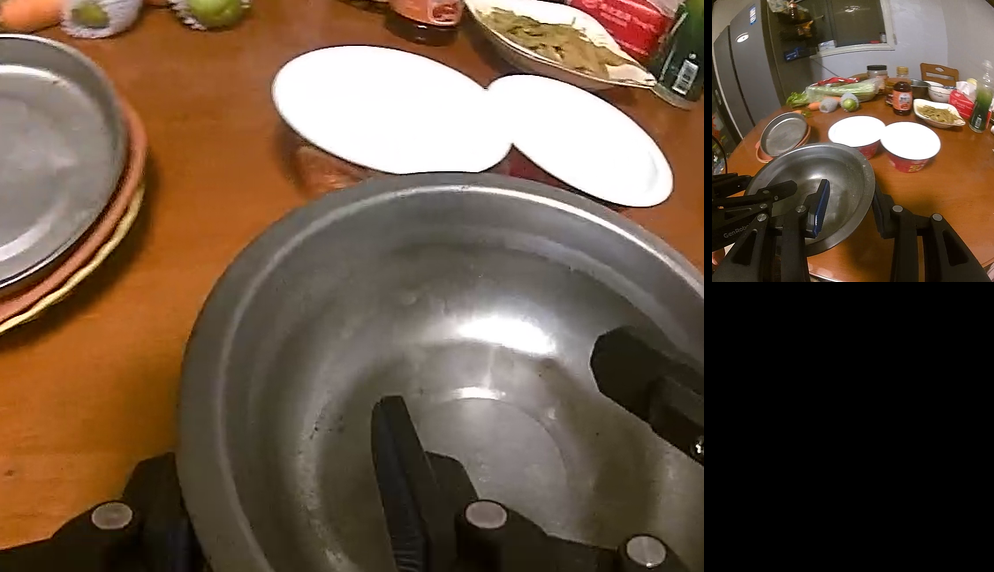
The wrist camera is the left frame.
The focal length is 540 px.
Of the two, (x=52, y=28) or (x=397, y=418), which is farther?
(x=52, y=28)

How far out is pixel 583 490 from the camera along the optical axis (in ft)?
0.45

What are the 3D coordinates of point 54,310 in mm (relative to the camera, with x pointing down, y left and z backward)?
(11, 119, -195)

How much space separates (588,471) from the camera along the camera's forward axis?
0.462ft

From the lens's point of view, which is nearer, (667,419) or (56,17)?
(667,419)

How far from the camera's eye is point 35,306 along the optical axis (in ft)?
0.53

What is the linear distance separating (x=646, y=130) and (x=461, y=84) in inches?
9.50

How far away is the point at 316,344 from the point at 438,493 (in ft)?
0.19

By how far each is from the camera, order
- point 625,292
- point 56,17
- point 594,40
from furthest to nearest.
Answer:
point 594,40 > point 56,17 > point 625,292

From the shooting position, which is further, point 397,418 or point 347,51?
point 347,51

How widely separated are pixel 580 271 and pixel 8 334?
208 millimetres

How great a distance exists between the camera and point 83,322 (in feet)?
0.64

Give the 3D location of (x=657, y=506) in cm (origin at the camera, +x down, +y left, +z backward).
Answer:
(6.1, -8.6, -12.4)

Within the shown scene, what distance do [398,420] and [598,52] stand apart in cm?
47.6

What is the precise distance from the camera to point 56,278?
0.17 meters

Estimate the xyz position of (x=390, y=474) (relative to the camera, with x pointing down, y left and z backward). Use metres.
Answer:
(0.036, -0.008, -0.100)

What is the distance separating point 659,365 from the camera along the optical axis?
112mm

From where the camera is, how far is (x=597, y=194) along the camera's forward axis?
8.80 inches

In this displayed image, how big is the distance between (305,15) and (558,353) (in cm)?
36.9

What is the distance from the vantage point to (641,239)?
14.4cm

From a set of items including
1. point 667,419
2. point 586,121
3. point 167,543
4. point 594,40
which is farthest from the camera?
point 594,40

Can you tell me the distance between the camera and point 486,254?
0.510 ft

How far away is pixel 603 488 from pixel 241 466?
0.11 meters
